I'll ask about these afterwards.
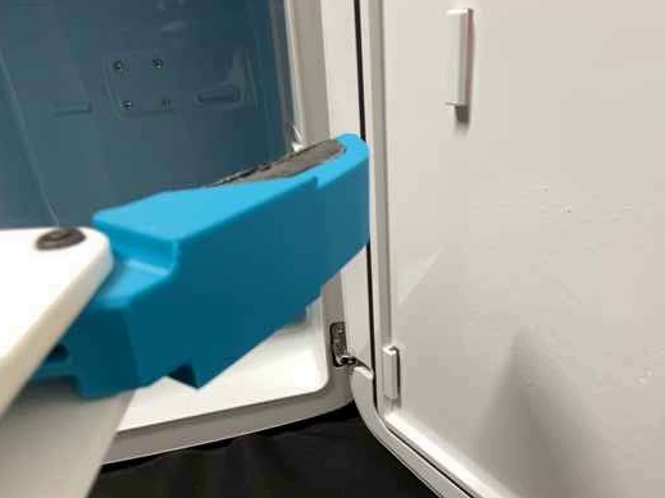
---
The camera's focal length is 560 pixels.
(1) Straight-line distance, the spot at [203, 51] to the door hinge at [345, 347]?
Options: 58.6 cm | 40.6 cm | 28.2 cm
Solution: 28.2 cm
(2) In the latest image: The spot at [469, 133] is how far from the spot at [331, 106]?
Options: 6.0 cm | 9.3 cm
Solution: 9.3 cm
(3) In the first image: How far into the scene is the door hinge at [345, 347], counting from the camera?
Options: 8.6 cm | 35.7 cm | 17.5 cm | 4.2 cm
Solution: 35.7 cm
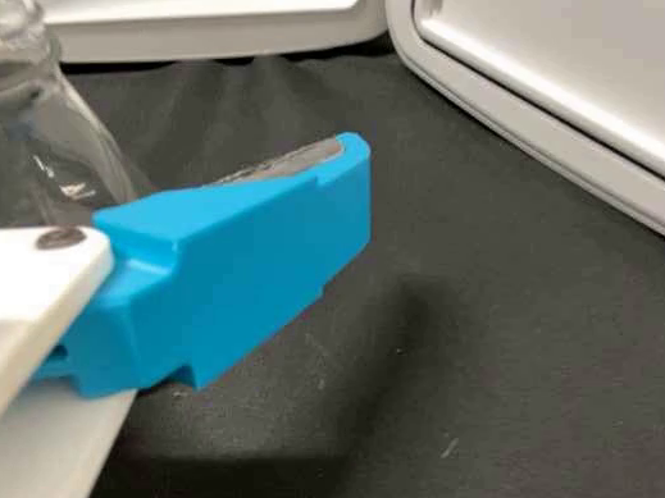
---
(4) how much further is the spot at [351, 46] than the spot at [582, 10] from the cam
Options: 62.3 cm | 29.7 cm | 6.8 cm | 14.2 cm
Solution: 14.2 cm
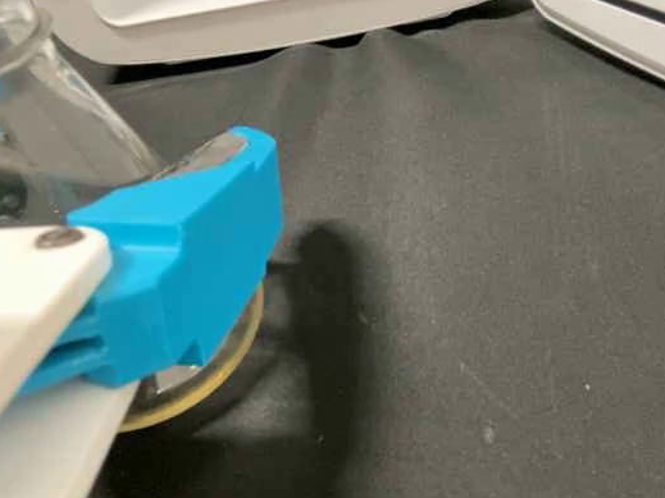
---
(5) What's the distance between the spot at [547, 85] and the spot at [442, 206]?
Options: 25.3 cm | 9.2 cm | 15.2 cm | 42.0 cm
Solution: 9.2 cm
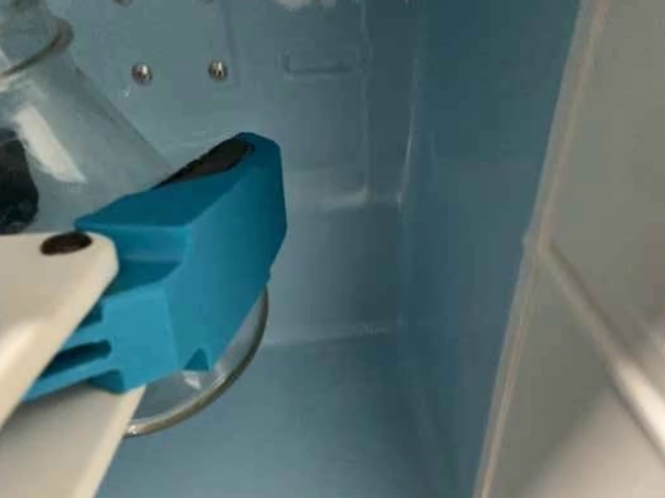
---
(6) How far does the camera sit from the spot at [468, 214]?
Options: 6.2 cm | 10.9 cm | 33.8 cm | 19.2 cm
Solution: 19.2 cm
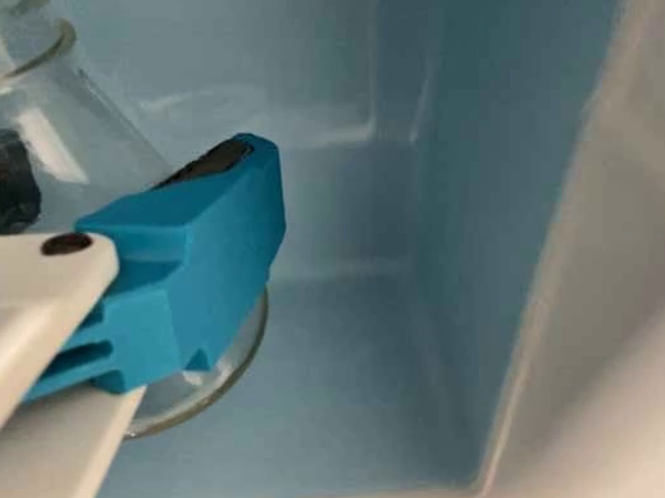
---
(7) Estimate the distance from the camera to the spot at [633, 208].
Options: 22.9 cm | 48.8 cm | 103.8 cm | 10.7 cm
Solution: 10.7 cm
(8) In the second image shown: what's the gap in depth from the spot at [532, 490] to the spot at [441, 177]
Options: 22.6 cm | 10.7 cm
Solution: 10.7 cm
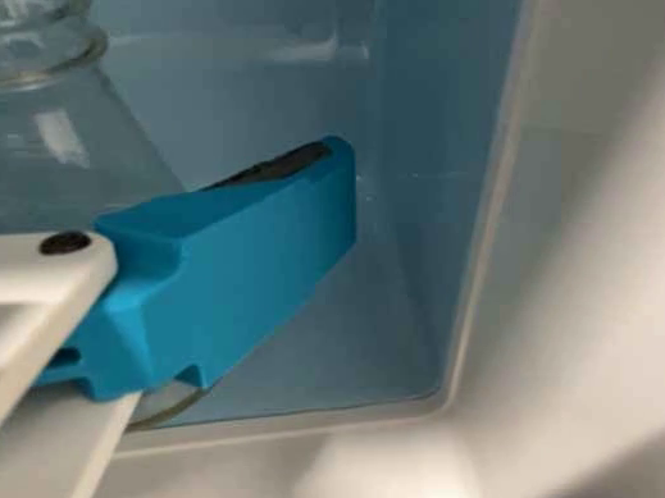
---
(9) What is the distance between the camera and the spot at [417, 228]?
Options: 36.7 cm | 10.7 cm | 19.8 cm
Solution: 19.8 cm
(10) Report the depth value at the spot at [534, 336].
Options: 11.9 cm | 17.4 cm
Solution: 11.9 cm
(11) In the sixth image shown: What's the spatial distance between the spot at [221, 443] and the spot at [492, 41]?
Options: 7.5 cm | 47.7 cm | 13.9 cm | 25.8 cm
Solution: 13.9 cm
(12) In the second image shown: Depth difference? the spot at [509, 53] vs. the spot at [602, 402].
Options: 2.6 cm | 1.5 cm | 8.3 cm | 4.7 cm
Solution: 8.3 cm
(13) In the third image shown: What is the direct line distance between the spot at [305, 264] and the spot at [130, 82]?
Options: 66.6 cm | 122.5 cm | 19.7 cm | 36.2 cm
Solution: 19.7 cm
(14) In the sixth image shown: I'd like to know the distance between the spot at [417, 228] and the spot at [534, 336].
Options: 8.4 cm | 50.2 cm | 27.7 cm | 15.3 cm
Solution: 8.4 cm
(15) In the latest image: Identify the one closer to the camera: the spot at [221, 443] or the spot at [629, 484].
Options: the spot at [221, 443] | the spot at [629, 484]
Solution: the spot at [629, 484]
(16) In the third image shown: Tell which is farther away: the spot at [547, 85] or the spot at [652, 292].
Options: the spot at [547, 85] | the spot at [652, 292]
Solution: the spot at [547, 85]
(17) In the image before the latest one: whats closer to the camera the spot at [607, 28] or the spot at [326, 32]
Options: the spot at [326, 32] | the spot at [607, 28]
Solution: the spot at [607, 28]
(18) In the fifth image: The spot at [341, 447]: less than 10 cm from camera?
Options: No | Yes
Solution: No
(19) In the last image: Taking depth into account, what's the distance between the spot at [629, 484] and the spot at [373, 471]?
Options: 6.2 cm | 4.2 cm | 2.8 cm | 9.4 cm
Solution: 9.4 cm
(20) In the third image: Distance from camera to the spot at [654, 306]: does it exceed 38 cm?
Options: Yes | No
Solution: No
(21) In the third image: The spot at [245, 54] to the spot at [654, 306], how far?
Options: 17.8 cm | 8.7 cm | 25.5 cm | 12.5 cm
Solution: 25.5 cm
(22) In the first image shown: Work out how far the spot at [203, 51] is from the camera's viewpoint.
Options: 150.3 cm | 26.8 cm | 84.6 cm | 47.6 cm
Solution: 47.6 cm
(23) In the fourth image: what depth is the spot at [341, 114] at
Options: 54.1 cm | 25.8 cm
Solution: 25.8 cm
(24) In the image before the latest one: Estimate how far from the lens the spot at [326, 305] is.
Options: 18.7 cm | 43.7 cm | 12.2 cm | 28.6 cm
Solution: 28.6 cm
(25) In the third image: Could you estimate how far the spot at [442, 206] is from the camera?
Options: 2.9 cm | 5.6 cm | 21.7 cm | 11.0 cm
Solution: 21.7 cm
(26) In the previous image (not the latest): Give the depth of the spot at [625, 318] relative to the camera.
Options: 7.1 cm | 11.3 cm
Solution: 11.3 cm
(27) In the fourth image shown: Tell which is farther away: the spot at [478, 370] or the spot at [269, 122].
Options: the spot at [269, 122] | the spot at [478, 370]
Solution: the spot at [269, 122]
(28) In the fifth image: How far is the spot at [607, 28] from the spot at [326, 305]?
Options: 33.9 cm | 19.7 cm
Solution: 19.7 cm
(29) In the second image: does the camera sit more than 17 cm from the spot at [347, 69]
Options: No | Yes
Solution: Yes
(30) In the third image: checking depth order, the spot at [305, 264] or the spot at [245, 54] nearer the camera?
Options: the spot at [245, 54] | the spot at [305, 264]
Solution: the spot at [305, 264]
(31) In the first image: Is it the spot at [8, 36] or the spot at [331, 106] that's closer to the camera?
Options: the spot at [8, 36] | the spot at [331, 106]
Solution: the spot at [331, 106]
